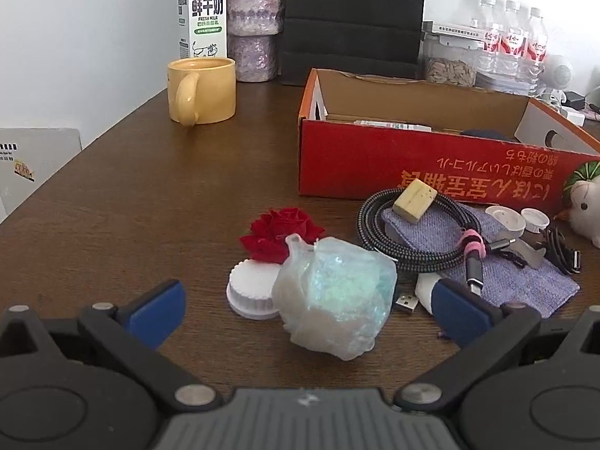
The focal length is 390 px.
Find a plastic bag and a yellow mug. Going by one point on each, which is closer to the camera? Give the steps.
Plastic bag: pixel (333, 291), depth ≈ 17.0 cm
Yellow mug: pixel (201, 83), depth ≈ 46.6 cm
Compare the depths: 17.0 < 46.6
Closer: plastic bag
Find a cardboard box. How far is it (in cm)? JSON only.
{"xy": [347, 160], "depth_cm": 31.9}
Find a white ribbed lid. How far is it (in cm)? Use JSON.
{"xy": [252, 279], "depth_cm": 22.1}
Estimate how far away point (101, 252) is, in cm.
25.5
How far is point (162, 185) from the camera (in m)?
0.349
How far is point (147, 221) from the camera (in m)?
0.296
